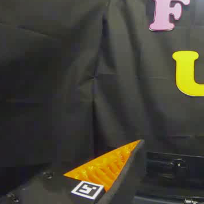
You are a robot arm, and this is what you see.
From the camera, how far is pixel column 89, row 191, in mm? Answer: approx. 83 millimeters
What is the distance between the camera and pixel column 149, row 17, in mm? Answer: approx. 1122 millimeters
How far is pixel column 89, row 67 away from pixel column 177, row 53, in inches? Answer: approx. 21.5 inches
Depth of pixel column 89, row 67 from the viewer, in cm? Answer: approx. 111.2 centimeters
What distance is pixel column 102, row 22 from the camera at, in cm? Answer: approx. 120.1 centimeters
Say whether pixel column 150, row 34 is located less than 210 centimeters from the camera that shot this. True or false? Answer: true
